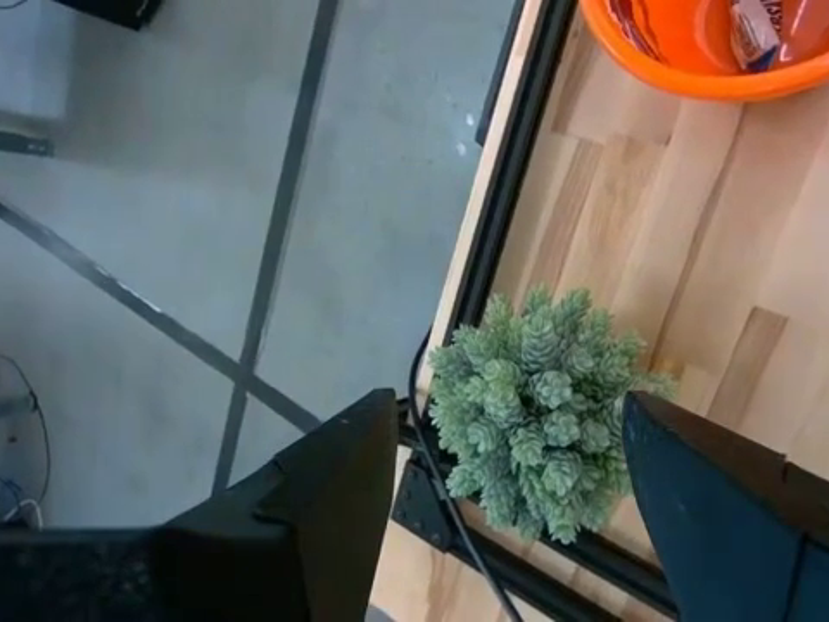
To be level with the plant, the gripper must still advance 186mm.
The lateral correction needed for the plant is to the right.
